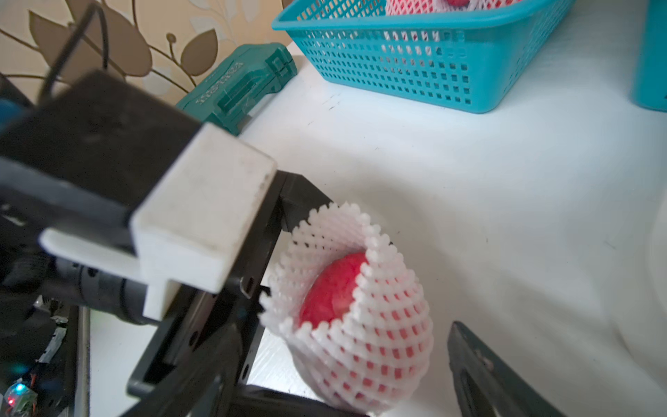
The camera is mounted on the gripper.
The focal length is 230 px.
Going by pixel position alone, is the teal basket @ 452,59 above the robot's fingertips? yes
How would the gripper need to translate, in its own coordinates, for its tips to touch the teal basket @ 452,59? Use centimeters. 9.8 to the right, then 10.2 up, then 17.3 forward
